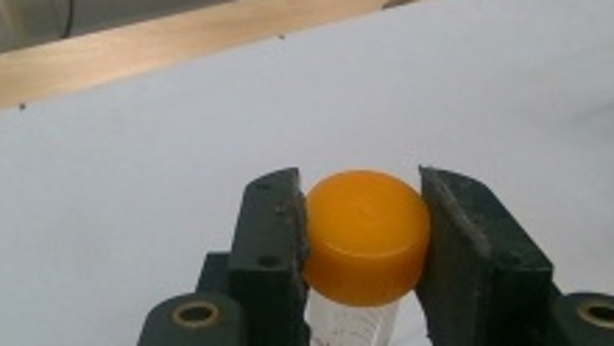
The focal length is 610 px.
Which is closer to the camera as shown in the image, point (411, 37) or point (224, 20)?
point (411, 37)

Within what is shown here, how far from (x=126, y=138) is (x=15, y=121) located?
0.07 m

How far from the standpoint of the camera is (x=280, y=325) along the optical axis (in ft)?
0.26

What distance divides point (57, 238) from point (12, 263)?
0.03 metres

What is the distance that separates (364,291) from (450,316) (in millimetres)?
15

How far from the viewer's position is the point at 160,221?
0.34 metres

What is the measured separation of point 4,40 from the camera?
172.1 cm

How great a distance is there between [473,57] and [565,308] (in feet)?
1.44

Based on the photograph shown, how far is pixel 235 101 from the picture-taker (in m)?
0.42

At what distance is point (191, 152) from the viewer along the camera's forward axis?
14.95 inches

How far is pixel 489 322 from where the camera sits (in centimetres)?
7.9

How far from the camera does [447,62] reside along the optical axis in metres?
0.48

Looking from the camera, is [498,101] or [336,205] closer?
[336,205]

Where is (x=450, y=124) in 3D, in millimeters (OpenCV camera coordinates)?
(98, -33, 421)

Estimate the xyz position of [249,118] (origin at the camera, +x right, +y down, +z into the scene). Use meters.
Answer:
(-0.038, -0.036, 0.409)

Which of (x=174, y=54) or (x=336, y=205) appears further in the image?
(x=174, y=54)

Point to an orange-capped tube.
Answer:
[353,339]

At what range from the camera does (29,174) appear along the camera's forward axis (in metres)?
0.35
